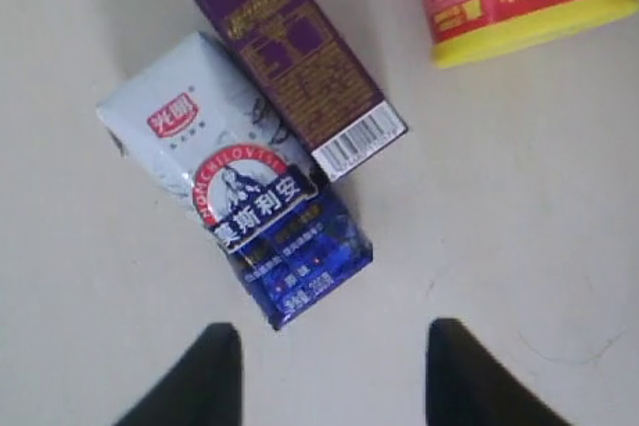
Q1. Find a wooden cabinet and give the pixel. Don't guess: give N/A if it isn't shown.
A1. N/A

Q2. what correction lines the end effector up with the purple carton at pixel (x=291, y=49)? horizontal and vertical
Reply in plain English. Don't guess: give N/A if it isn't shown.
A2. Go 13 millimeters to the left and 36 millimeters up.

